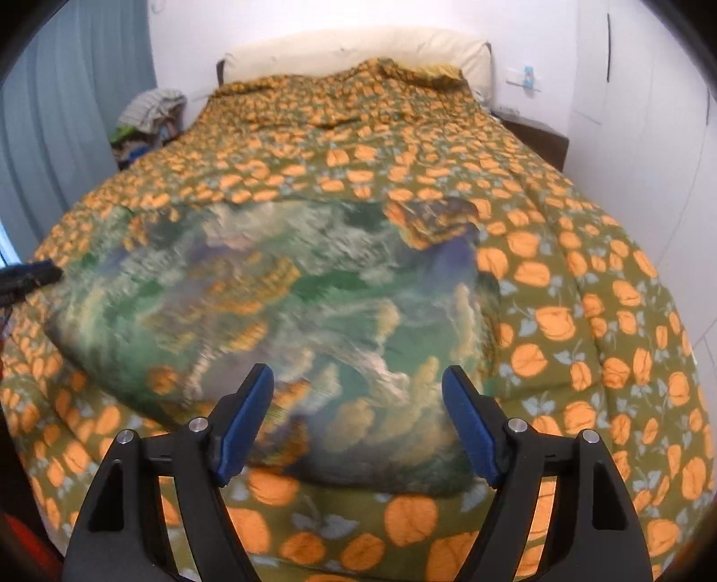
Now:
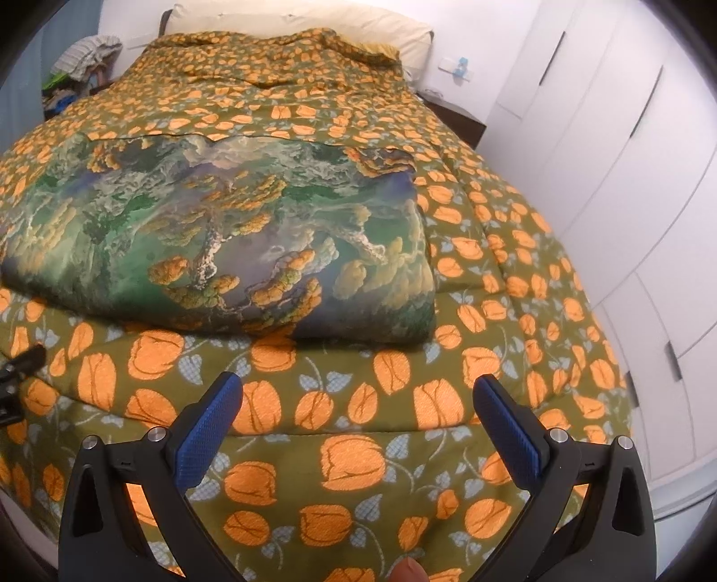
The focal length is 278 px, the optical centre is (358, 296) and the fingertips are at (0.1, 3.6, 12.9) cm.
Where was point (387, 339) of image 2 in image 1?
[406, 491]
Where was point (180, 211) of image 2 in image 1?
[181, 307]
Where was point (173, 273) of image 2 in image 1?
[163, 383]
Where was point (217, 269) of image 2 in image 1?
[201, 392]
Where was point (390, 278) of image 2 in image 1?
[407, 426]
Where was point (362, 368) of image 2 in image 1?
[371, 516]
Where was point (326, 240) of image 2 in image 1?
[327, 368]
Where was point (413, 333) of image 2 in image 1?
[441, 488]
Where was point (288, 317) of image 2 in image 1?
[271, 460]
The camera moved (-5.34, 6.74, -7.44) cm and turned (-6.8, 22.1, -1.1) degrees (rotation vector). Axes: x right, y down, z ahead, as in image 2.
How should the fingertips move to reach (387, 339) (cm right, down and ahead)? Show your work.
In image 1: (406, 491)
Lens distortion: too large to triangulate
Estimated depth ≈ 22.4 cm
Right of the camera = (x − centre x) × depth ÷ focal length = (387 − 358) × 22.4 ÷ 278 = 2.3 cm
Down from the camera = (y − centre y) × depth ÷ focal length = (339 − 296) × 22.4 ÷ 278 = 3.5 cm
Offset = (right, down, depth) − fingertips = (2.3, 3.5, 22.4) − (0.1, 3.6, 12.9) = (2.2, -0.1, 9.5) cm
Would closing now pinch that exact spot? no
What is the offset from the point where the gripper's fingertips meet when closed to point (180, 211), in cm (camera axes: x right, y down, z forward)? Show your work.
In image 1: (181, 307)
Lens distortion: noticeable, but triangulation still works here
Corrected for the turn = (181, 307) rotated by (6.8, -22.1, 1.1) degrees = (-34, 265)
Shift in x = -34 − 180 = -214 px
Pixels from centre = -34 − 358 = -392 px
Depth = (focal length × move right − pixels from centre × move ahead) ÷ shift = (278 × (-5.34) − (-392) × (-7.44)) ÷ (-214) = (-1484.52 − 2916.48) ÷ (-214) = -4401 ÷ (-214) = 20.6 cm
Right of the camera ≈ -16.2 cm
Down from the camera ≈ -7.8 cm
Offset = (right, down, depth) − fingertips = (-16.2, -7.8, 20.6) − (0.1, 3.6, 12.9) = (-16.3, -11.4, 7.7) cm
Would closing now pinch that exact spot? no
